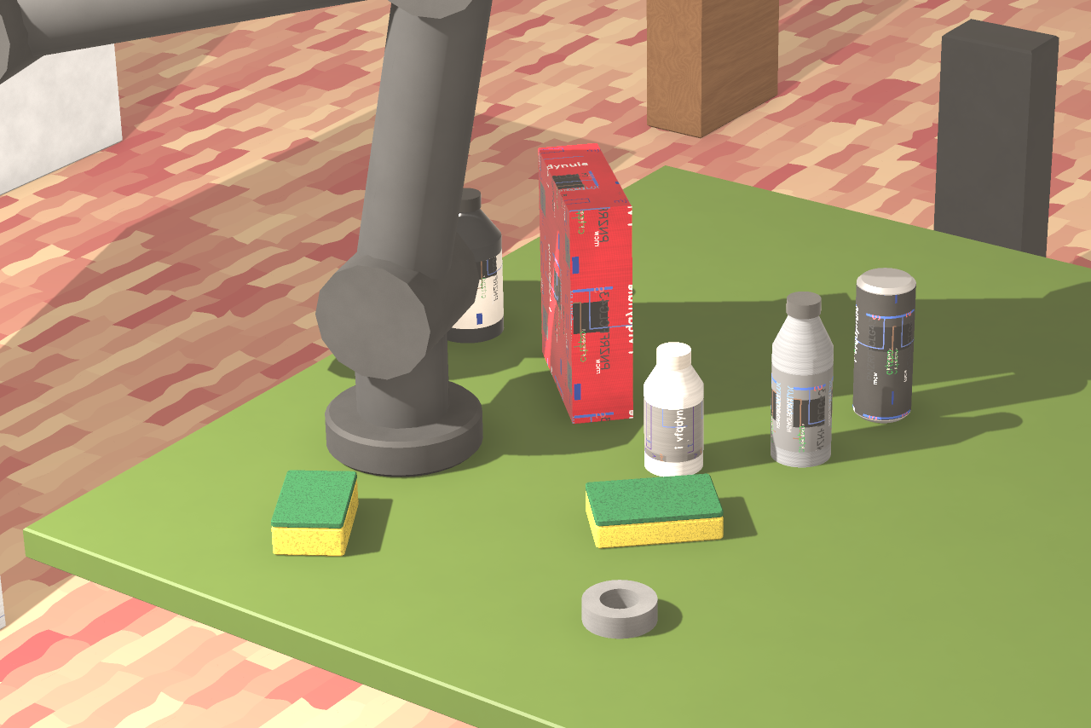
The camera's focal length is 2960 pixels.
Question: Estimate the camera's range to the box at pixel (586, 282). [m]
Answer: Roughly 2.63m from the viewpoint.

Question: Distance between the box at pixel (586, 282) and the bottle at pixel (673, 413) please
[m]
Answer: Looks like 0.15m.

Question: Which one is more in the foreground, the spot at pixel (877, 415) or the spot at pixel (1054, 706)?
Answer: Looks like the spot at pixel (1054, 706).

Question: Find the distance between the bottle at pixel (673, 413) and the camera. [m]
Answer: Its depth is about 2.57m.

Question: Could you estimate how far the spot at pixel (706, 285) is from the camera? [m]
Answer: It's about 2.96m away.

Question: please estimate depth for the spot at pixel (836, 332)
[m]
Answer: That's 2.86m.

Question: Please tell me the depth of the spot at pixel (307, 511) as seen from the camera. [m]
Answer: Looks like 2.48m.

